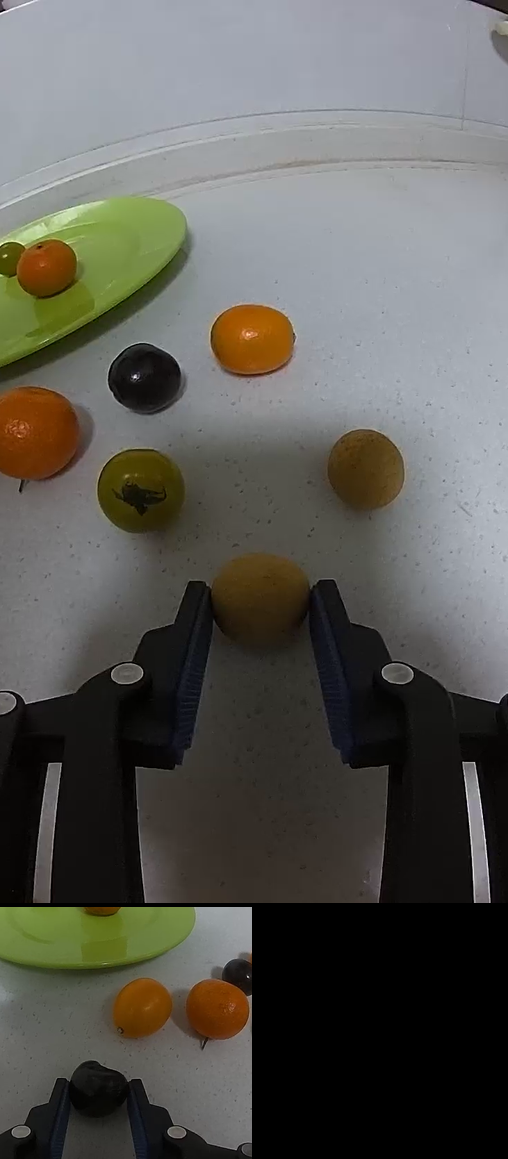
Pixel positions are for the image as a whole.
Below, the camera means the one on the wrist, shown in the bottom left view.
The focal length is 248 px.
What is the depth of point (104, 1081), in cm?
10.7
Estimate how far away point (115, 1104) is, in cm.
10.8
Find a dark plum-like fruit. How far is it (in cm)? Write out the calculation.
Pixel: (97, 1088)
Edges: (70, 1078), (122, 1103)
Size in pixels = sqrt((122 - 70)^2 + (1103 - 1078)^2) = 58 px
True size ≈ 2.7 cm
Distance from the camera = focal length * true size / size in pixels = 248 * 2.7 / 58 = 11.5 cm
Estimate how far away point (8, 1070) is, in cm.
13.2
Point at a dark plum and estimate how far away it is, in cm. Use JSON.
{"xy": [240, 976], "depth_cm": 15.5}
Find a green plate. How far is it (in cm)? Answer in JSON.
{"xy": [81, 942], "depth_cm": 18.7}
